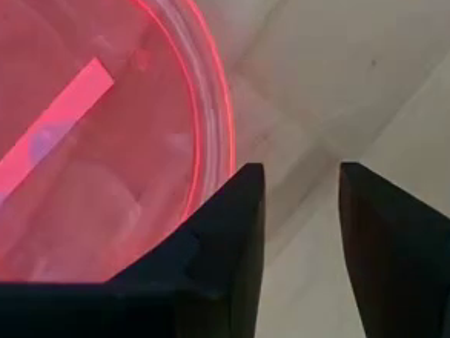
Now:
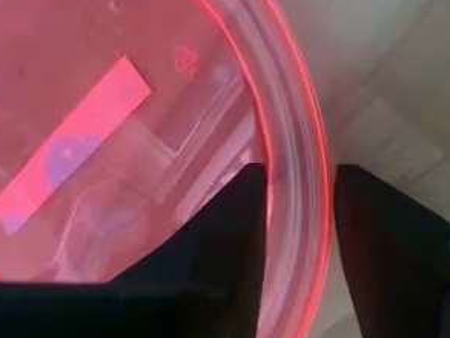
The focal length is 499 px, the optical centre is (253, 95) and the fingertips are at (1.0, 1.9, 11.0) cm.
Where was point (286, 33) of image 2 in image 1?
[206, 32]
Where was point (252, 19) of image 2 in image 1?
[185, 25]
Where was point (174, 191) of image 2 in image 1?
[127, 160]
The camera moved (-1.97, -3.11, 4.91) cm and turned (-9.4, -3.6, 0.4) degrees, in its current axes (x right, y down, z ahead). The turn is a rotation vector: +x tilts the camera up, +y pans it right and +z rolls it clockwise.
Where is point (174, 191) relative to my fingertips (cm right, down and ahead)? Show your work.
Same point in image 1: (127, 160)
Lens distortion: small
Without the rotation = (127, 160) rotated by (9.4, 3.6, -0.4) degrees = (161, 78)
Parallax in y = 78 - 191 = -113 px
Pixels from centre = 78 - 95 = -17 px
Depth = (focal length * move down - pixels from centre * move ahead) / parallax = (499 * (-3.11) - (-17) * 4.91) / (-113) = (-1551.89 - (-83.47)) / (-113) = -1468.42 / (-113) = 13.0 cm
Right of the camera = (x - centre x) * depth / focal length = (174 - 253) * 13.0 / 499 = -2.1 cm
Down from the camera = (y - centre y) * depth / focal length = (191 - 95) * 13.0 / 499 = 2.5 cm
Offset = (right, down, depth) - fingertips = (-2.1, 2.5, 13.0) - (1.0, 1.9, 11.0) = (-3.1, 0.6, 2.0) cm
If I closed now, would that point be between the fingertips? no
